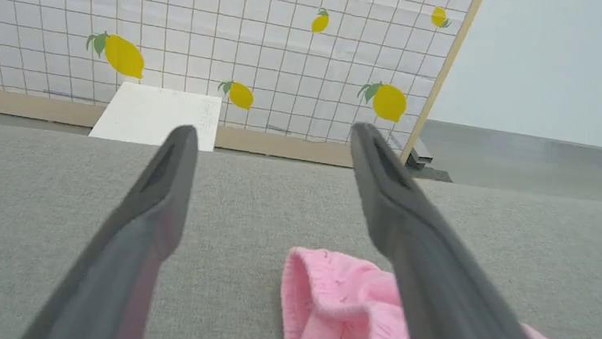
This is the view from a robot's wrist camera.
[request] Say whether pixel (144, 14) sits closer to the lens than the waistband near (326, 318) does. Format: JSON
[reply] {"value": false}
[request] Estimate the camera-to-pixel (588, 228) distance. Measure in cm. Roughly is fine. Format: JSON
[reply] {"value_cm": 43}
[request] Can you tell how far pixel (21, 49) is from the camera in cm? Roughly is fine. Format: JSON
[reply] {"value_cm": 73}
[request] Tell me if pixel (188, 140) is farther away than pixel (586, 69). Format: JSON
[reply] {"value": false}
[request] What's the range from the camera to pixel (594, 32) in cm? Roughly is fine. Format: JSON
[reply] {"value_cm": 104}
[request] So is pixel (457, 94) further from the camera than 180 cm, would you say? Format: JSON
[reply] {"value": false}
